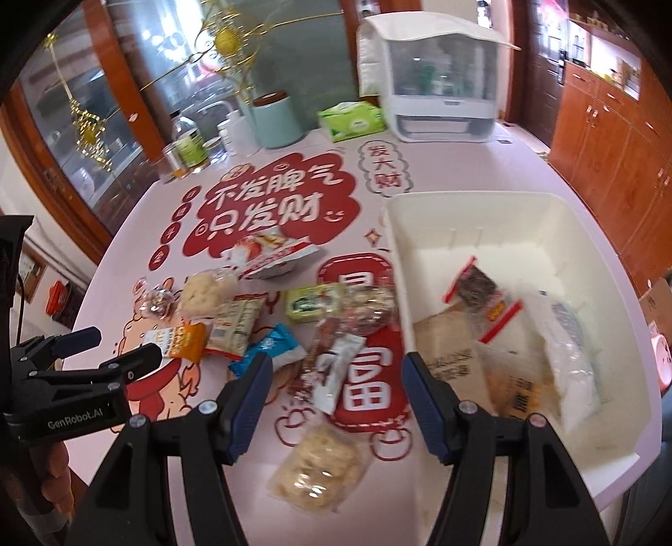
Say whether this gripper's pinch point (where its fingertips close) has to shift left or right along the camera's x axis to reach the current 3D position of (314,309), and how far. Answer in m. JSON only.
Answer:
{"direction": "left", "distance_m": 0.024}

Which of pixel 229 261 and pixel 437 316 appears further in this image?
pixel 229 261

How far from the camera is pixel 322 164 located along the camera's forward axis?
1.521 ft

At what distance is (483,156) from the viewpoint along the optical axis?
0.413 m

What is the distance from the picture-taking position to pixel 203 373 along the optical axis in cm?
26.5

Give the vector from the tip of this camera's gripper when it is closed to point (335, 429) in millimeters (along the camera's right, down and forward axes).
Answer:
(-2, 84, 69)

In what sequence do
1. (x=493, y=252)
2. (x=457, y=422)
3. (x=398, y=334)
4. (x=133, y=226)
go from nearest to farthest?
1. (x=457, y=422)
2. (x=398, y=334)
3. (x=493, y=252)
4. (x=133, y=226)

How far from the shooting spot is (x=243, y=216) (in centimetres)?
41.1

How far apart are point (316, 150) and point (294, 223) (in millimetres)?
243

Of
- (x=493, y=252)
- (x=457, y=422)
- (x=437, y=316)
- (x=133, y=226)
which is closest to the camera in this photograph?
(x=457, y=422)

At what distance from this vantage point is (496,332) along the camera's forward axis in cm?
22.8

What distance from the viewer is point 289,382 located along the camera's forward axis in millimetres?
245

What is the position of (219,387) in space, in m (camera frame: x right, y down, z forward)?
(-0.131, 0.111, 0.252)

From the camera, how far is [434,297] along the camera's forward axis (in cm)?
26.7

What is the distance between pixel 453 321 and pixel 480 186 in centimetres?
28.3

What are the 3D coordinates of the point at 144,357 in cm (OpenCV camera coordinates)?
(-12.9, 4.6, 13.1)

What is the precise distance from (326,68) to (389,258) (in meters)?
0.551

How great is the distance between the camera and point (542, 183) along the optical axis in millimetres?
349

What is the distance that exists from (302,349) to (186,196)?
1.678 ft

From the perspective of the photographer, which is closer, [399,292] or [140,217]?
[399,292]

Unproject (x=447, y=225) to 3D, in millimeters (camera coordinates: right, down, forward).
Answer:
(125, -72, 266)

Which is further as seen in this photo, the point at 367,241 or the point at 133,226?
the point at 133,226

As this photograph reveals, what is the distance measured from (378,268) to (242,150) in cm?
50.4

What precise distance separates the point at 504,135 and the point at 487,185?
0.284 meters

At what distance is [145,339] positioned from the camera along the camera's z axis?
28.6cm

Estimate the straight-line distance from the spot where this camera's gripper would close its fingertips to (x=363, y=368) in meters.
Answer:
0.123

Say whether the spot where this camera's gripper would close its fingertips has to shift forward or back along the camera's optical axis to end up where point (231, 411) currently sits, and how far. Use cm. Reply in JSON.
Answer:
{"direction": "back", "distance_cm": 5.5}
